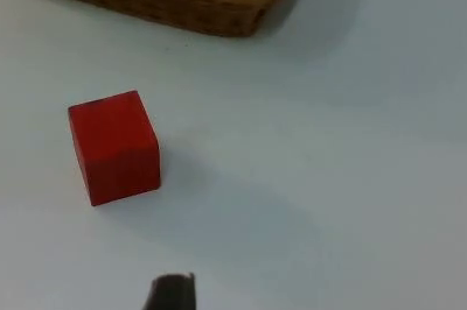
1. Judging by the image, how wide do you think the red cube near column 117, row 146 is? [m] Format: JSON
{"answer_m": 0.051}
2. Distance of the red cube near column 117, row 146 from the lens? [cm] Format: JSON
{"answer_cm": 44.0}
